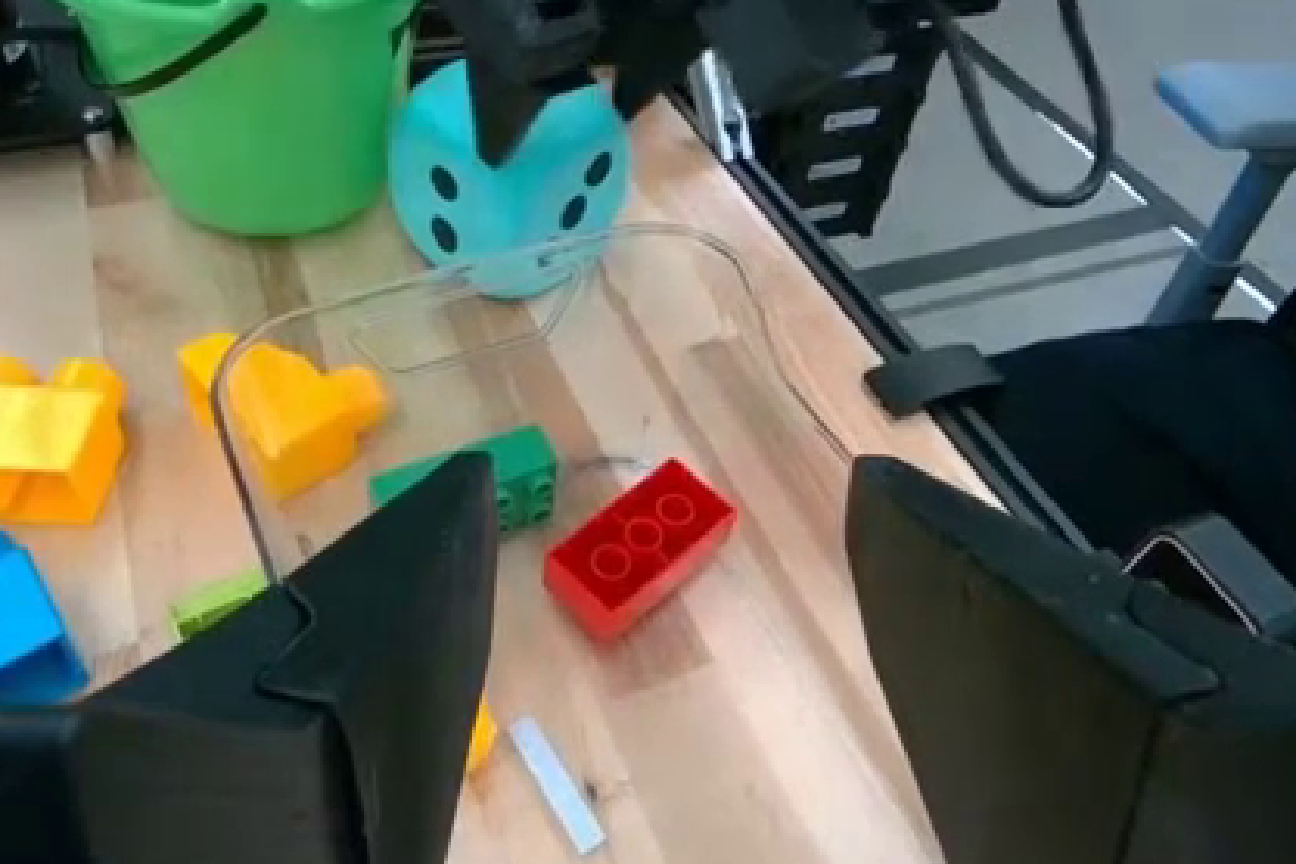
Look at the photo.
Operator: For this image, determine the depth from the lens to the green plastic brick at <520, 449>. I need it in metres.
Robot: roughly 0.354 m
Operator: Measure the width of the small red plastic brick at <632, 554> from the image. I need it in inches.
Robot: roughly 1.4 in
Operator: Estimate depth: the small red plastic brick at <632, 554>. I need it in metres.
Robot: roughly 0.338 m
